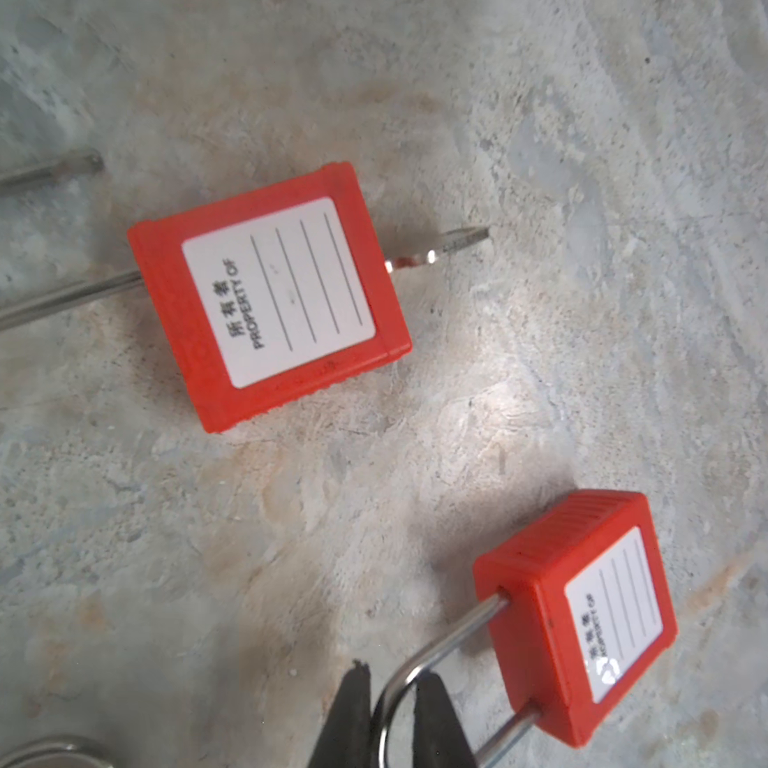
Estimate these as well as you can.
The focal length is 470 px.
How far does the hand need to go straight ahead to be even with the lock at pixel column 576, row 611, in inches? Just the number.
0.5
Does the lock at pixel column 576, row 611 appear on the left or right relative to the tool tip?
right
